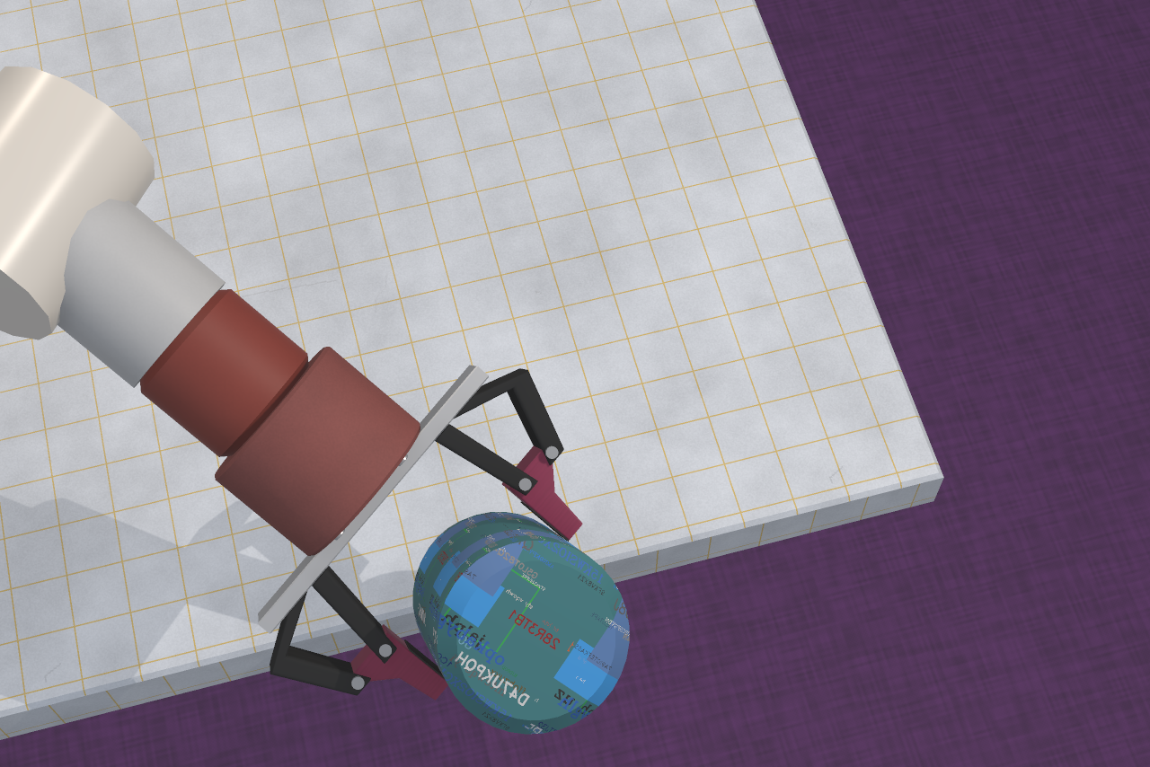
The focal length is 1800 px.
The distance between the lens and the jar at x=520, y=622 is 24 in.
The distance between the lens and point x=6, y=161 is 23 in.
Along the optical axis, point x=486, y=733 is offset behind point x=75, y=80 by 22 in.
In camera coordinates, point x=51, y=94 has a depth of 24 in.
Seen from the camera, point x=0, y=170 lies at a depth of 23 in.
